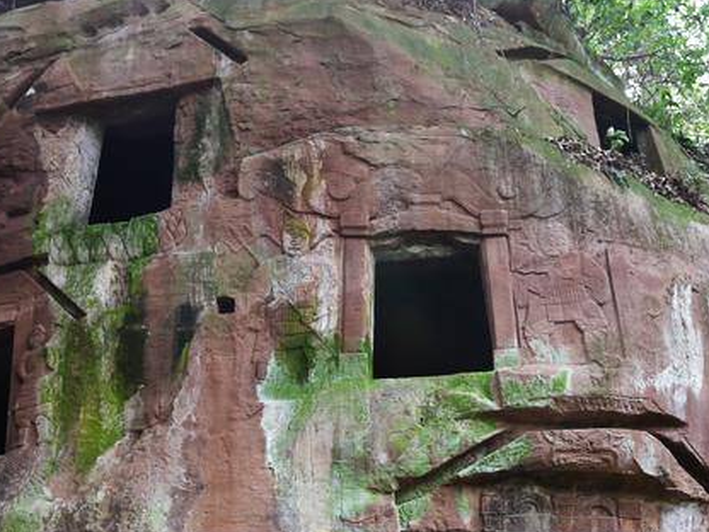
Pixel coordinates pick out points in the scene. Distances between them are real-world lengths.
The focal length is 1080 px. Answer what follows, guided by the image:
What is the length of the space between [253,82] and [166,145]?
6.26ft

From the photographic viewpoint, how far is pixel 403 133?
371 inches

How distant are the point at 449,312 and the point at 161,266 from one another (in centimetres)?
329

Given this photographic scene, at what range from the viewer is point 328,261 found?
29.0 feet

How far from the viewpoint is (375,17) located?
412 inches

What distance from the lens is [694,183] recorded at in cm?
1088

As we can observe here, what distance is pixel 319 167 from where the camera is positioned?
927cm

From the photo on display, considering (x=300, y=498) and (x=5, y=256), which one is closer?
(x=300, y=498)

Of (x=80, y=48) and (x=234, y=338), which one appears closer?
(x=234, y=338)

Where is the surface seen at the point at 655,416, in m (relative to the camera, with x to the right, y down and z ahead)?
(2.25, 1.12, 7.97)

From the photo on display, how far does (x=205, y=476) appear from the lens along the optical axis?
786 cm

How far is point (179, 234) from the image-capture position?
920cm

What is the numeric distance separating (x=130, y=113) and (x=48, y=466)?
3.71 meters

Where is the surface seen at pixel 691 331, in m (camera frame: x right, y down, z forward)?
(2.67, 0.52, 8.52)

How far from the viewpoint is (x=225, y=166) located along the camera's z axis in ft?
31.3

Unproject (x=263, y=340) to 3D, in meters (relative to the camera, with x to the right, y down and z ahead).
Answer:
(-0.71, 0.59, 8.52)

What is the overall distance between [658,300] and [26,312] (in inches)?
206

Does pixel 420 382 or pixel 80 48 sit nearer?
pixel 420 382

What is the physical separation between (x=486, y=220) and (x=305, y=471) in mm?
2615

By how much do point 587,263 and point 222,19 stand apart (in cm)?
427

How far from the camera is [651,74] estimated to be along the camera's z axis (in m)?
15.0
